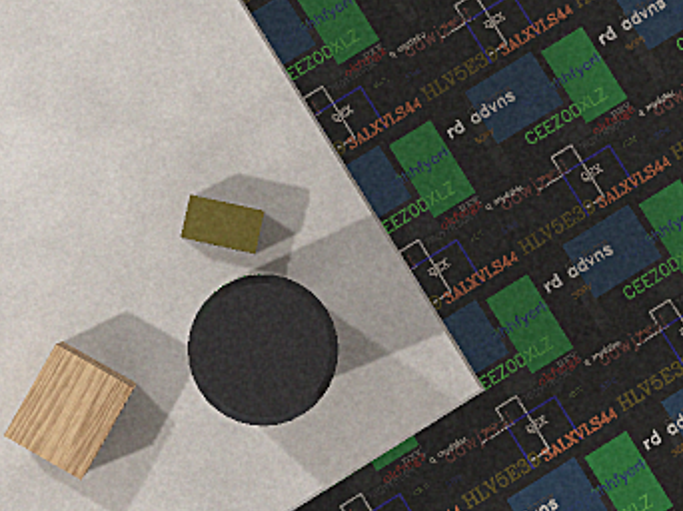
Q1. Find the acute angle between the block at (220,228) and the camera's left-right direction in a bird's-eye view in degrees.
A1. 12 degrees

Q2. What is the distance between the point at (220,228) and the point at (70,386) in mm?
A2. 108mm

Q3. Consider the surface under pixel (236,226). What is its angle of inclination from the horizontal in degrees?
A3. 0 degrees

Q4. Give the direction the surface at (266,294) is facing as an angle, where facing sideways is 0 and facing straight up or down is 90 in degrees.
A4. 88 degrees

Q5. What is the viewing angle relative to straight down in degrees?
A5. 4 degrees

